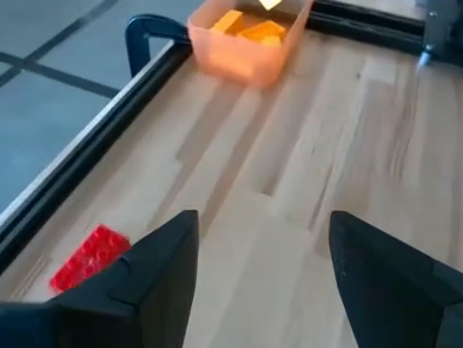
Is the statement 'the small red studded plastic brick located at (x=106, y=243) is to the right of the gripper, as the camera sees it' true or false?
False.
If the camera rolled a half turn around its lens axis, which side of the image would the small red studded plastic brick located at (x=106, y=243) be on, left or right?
Right.
